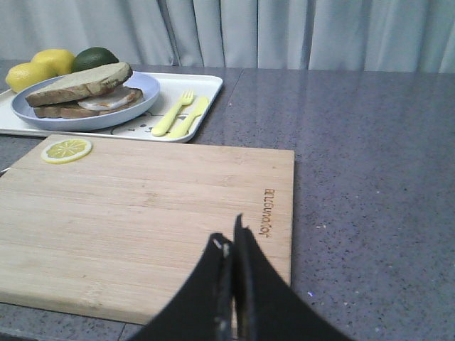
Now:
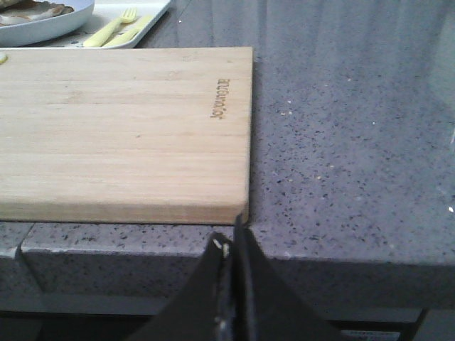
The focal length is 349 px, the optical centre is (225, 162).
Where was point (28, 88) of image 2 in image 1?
[113, 185]
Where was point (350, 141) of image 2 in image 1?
[374, 265]
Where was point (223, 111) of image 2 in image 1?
[269, 228]
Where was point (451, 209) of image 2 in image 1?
out of view
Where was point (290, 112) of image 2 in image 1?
[324, 225]
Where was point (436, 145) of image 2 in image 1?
[447, 278]
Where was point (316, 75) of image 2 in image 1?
[348, 183]
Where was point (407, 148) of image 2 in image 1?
[422, 279]
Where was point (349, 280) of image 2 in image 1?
out of view
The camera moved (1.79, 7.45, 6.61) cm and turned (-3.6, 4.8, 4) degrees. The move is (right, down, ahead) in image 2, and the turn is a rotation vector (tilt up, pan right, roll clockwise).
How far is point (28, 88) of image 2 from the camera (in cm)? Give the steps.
Match in image 1: (113, 185)
Lens distortion: small
With the camera's turn undone = (113, 185) rotated by (3.6, -4.8, -4) degrees = (81, 172)
Parallax in y = 172 - 88 = 84 px
Pixels from centre = 172 - 162 = 10 px
Depth = (focal length * move down - pixels from centre * move ahead) / parallax = (349 * 7.45 - 10 * 6.61) / 84 = (2600.05 - 66.1) / 84 = 2533.95 / 84 = 30.2 cm
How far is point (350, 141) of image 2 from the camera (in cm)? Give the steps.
Match in image 1: (374, 265)
Lens distortion: small
With the camera's turn undone = (374, 265) rotated by (3.6, -4.8, -4) degrees = (344, 230)
Parallax in y = 230 - 141 = 89 px
Pixels from centre = 230 - 162 = 68 px
Depth = (focal length * move down - pixels from centre * move ahead) / parallax = (349 * 7.45 - 68 * 6.61) / 89 = (2600.05 - 449.48) / 89 = 2150.57 / 89 = 24.2 cm
